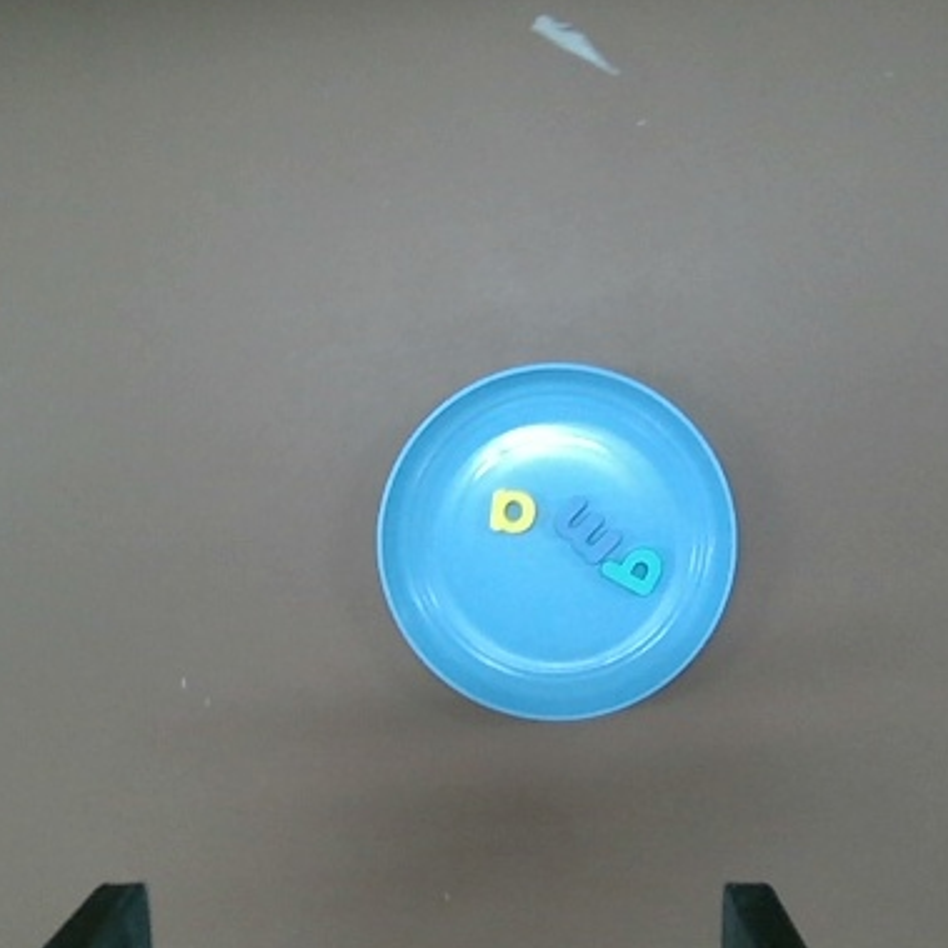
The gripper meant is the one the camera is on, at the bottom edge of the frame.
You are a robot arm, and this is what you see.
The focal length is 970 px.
[request] Which direction and how far sideways to align the fingertips with the blue plate near (556, 529) in cm? Digits only. Use signs: + is right.
[reply] 4.1
[request] Estimate the distance between the camera and the blue plate near (556, 529). I need it in cm. Digits only.
[reply] 55.1
